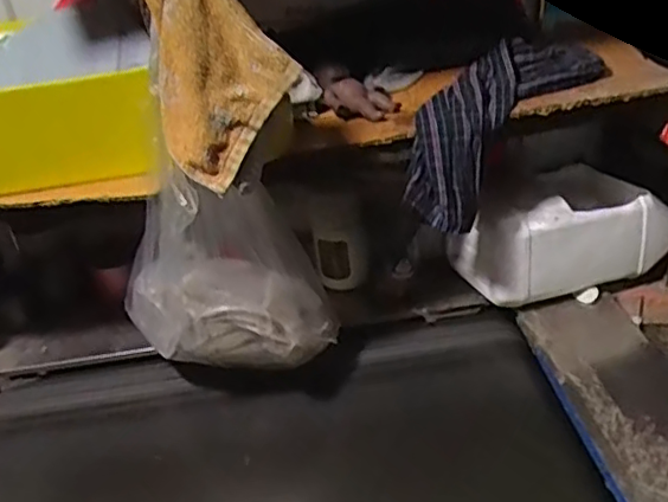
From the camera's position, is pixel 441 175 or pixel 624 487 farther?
pixel 441 175

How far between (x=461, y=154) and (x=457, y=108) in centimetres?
5.6

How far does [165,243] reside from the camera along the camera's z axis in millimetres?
758

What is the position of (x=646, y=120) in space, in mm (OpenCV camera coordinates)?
(451, -189, 1015)

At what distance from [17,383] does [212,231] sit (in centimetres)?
41.2

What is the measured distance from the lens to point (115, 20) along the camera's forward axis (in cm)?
88.2

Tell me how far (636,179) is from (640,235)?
19.6 cm

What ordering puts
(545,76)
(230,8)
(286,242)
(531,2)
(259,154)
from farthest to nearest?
(531,2), (545,76), (286,242), (259,154), (230,8)

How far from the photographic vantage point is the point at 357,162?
93.7cm

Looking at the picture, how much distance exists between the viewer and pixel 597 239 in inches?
35.15

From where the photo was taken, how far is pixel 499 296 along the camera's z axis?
906 mm

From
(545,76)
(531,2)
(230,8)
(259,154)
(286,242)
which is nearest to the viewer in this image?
(230,8)

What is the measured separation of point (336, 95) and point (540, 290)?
358mm

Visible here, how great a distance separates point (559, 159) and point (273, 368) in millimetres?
560

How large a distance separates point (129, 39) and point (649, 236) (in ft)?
2.315

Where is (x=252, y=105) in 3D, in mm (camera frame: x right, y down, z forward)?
(-75, -134, 647)

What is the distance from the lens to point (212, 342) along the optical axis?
2.573 feet

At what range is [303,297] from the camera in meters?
0.815

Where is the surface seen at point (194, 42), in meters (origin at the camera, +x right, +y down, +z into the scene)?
(-0.124, -0.186, 0.625)

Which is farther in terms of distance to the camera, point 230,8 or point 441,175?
point 441,175

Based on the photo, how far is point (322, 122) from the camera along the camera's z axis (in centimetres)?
89.2

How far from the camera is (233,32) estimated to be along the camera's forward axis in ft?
2.075

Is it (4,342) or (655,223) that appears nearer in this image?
(655,223)
